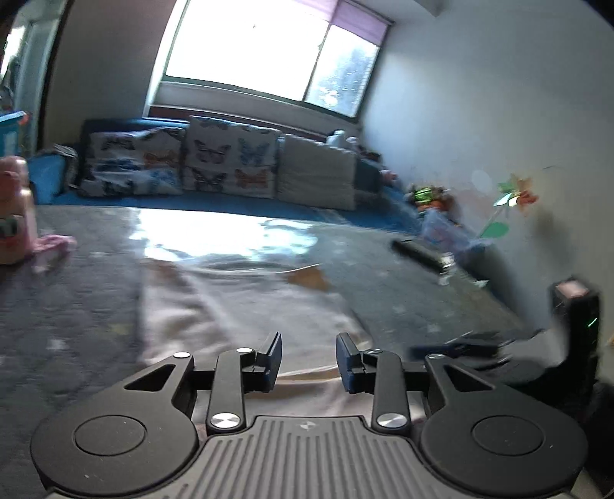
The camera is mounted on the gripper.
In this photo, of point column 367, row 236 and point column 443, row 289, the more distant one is point column 367, row 236.
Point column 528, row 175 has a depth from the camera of 51.0 inches.
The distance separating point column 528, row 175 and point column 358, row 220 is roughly 47.2 inches.
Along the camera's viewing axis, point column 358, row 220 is 74.8 inches out.
